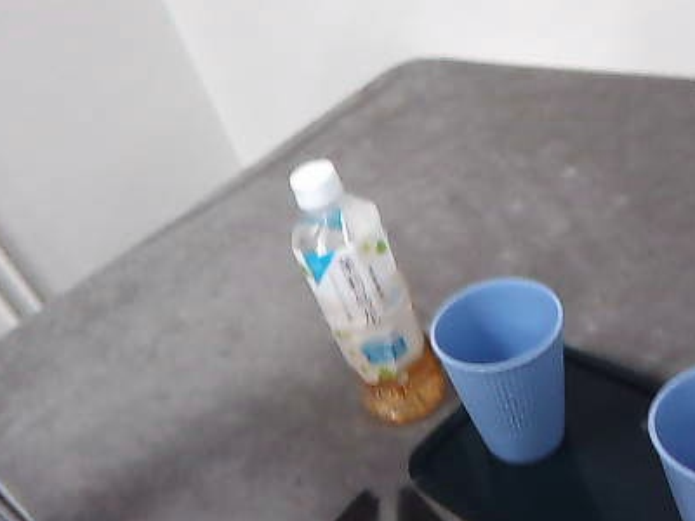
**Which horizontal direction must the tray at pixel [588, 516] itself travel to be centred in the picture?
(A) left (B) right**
(A)

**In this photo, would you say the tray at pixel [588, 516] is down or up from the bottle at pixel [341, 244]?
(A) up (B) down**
(B)

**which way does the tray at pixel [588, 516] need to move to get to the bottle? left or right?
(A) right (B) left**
(B)

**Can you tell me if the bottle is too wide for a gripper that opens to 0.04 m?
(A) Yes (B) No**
(A)

